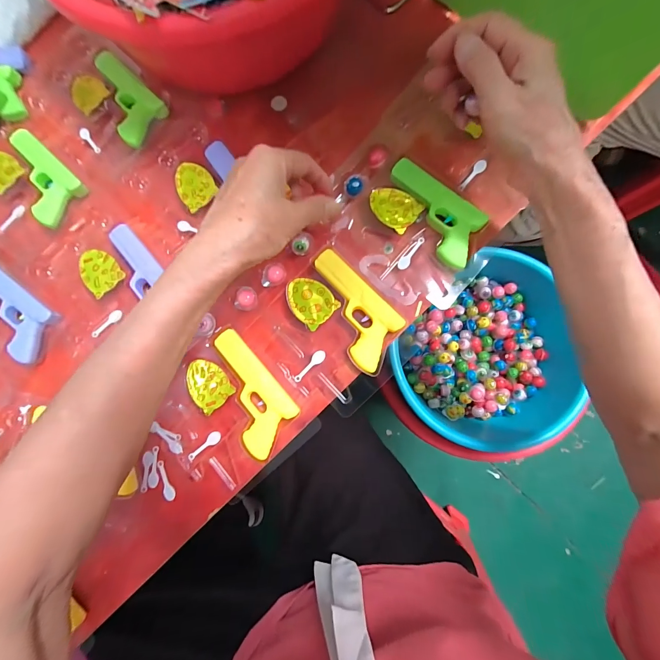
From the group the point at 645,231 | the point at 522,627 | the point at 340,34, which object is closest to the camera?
the point at 340,34

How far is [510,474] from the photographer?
932 millimetres

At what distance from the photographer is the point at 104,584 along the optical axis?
326 millimetres

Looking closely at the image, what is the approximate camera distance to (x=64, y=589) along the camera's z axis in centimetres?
19.8

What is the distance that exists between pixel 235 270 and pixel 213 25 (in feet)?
0.66

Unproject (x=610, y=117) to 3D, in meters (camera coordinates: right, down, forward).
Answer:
(0.290, -0.219, 0.337)

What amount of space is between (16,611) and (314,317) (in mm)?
261

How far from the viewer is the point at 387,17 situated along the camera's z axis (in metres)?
0.38

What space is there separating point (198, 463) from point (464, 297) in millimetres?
435

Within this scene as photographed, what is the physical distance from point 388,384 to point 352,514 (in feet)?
0.59

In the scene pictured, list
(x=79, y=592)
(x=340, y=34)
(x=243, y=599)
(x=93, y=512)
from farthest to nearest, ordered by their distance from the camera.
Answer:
(x=243, y=599) > (x=340, y=34) > (x=79, y=592) > (x=93, y=512)

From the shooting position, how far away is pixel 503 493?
35.87 inches

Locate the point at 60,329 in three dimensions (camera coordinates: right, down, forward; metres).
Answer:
(-0.287, -0.001, 0.348)

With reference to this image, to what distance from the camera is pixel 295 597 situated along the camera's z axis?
362mm

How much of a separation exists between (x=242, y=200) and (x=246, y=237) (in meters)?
0.03

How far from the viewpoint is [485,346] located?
20.80 inches

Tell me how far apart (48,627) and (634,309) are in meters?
0.43

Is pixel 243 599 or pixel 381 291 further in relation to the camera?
pixel 243 599

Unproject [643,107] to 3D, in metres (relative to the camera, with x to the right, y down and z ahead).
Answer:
(0.497, -0.352, 0.518)

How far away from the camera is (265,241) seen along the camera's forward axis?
0.23m

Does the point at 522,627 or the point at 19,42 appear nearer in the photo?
the point at 19,42

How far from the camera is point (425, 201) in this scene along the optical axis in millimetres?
324
